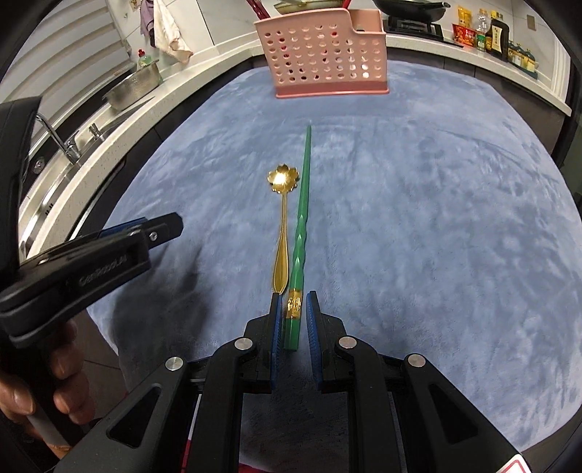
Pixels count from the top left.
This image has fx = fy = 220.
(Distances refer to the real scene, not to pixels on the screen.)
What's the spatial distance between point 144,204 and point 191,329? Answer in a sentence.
Measured in 3D, the distance from point 144,204 to point 191,329 is 7.7 in.
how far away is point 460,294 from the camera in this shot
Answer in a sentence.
The distance between the camera and point 460,294 comes out to 4.7 in.
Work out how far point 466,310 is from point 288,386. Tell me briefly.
The estimated distance from point 288,386 to point 466,310 is 4.9 in.
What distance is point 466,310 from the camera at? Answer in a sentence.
As far as I can tell, point 466,310 is 4.4 in from the camera.
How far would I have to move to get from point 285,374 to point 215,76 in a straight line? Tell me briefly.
As the crow flies, point 285,374 to point 215,76 is 27.7 in.
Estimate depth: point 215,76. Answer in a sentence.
As far as I can tell, point 215,76 is 19.1 in from the camera.
